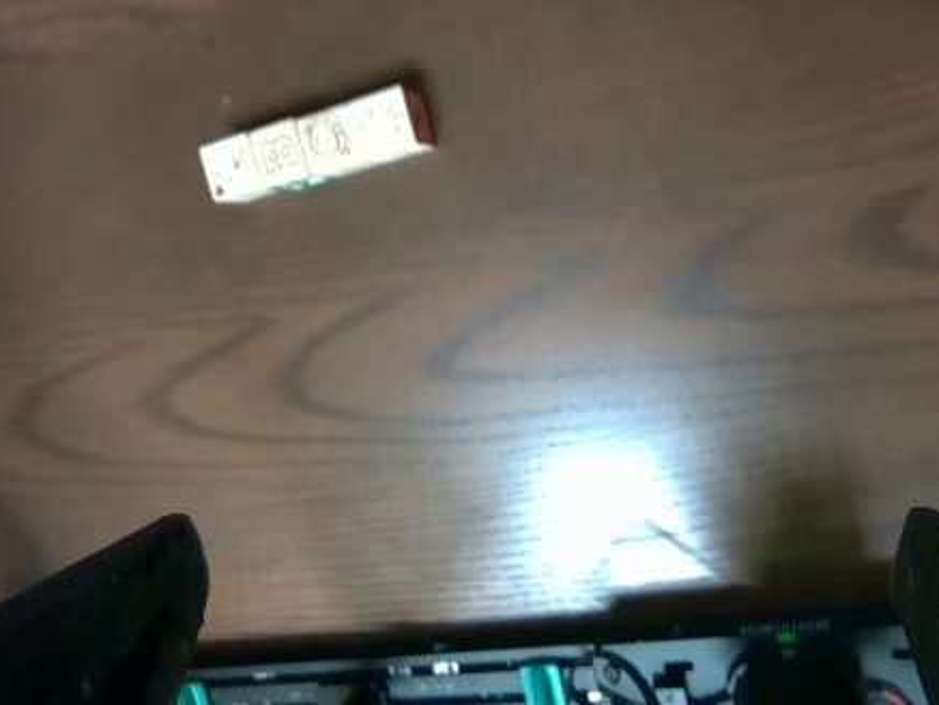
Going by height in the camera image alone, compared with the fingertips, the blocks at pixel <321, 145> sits higher.
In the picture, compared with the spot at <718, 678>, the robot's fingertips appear higher.
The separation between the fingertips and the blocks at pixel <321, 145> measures 30 cm.
